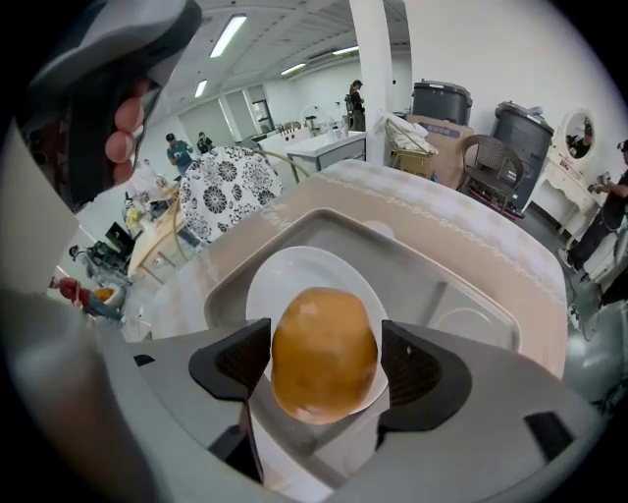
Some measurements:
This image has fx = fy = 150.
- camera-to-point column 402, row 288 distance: 149mm
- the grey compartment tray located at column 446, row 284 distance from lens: 130mm
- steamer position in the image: No steamer visible
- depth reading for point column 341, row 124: 1012mm
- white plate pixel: column 294, row 280
